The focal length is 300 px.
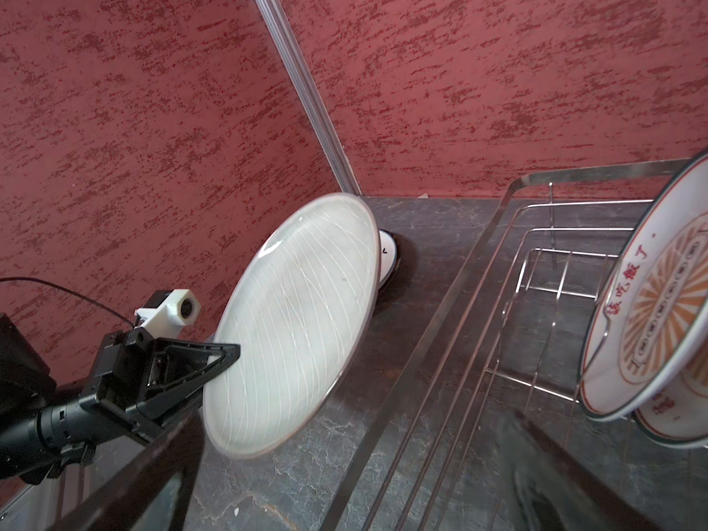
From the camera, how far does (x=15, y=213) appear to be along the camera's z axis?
1.416 feet

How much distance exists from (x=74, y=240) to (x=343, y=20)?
1.926 ft

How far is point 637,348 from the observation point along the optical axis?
210 millimetres

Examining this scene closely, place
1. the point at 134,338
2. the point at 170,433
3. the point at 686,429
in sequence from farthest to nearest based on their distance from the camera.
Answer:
the point at 134,338 → the point at 686,429 → the point at 170,433

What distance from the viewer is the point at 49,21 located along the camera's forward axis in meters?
0.42

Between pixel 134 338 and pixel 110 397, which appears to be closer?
pixel 110 397

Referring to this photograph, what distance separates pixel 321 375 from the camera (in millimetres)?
190

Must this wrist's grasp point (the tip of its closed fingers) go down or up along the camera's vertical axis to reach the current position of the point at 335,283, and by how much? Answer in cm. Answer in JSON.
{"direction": "up", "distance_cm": 3.5}

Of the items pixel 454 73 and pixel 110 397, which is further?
pixel 454 73

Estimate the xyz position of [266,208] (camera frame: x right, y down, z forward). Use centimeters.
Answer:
(-20.5, -12.6, 69.1)

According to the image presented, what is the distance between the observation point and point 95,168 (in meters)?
0.48

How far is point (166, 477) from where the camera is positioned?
0.08 metres

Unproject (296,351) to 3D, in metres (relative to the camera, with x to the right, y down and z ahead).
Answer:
(-0.045, 0.062, 0.230)

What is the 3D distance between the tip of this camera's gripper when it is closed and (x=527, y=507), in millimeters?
52

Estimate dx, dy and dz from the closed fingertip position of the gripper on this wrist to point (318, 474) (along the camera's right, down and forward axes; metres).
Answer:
(-0.033, 0.152, 0.214)

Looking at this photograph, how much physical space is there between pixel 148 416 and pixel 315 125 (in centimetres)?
66.5

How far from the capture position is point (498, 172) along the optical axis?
52.9cm

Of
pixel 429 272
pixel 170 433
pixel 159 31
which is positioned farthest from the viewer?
pixel 159 31

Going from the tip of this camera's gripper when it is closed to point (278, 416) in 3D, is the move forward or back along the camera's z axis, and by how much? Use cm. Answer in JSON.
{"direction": "forward", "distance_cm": 10.3}

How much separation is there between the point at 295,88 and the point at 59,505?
81.4 cm

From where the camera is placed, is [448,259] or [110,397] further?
[448,259]

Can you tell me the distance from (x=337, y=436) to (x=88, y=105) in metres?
0.60

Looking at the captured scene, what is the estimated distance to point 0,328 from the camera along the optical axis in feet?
0.74

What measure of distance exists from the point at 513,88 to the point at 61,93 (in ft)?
2.24

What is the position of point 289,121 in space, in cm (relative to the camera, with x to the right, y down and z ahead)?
(-15.4, -31.8, 69.3)

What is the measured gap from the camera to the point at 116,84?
482mm

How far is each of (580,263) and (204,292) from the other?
25.51 inches
